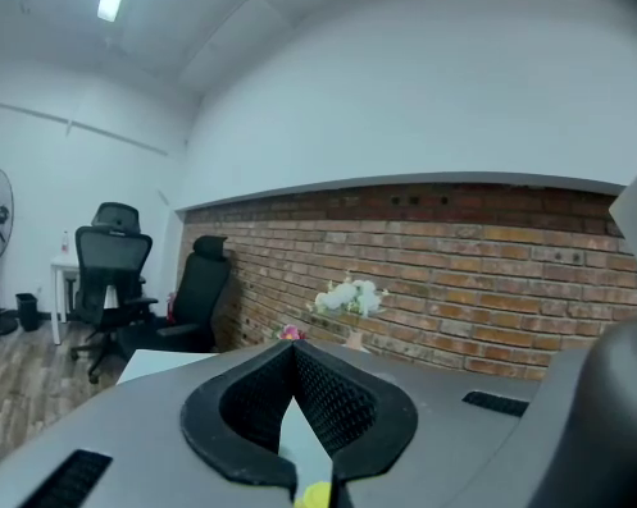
camera-nearest of the spot at [368, 83] and the spot at [263, 163] = The spot at [368, 83].
depth margin the spot at [308, 337] over the spot at [391, 182] = 22 cm.
farther object (the spot at [148, 230] | the spot at [296, 305]) = The spot at [148, 230].
the spot at [146, 124] observed depth = 149 cm.
Euclidean distance the spot at [148, 230] to the spot at [368, 83] = 252 cm.
3D dist the spot at [308, 337] to the spot at [391, 182] = 82 cm.
